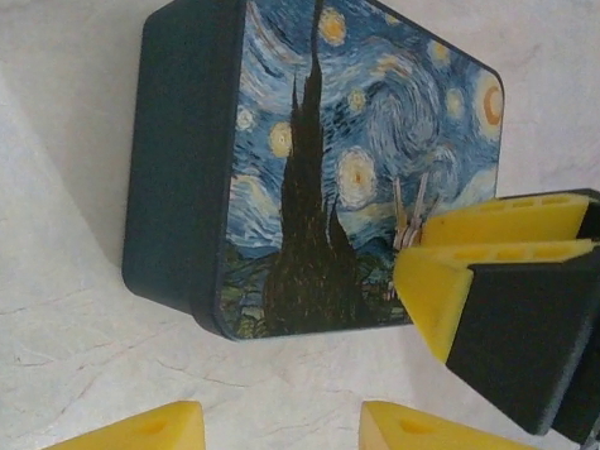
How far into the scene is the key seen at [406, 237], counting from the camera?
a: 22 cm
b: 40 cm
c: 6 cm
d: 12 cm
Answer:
a: 22 cm
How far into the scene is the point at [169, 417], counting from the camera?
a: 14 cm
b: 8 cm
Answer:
b: 8 cm
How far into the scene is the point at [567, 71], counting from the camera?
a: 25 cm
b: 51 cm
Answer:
b: 51 cm
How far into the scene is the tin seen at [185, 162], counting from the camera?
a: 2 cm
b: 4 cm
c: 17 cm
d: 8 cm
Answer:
c: 17 cm
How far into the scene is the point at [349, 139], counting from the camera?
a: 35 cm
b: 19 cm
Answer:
b: 19 cm
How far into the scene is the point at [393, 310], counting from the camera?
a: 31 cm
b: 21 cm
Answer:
b: 21 cm
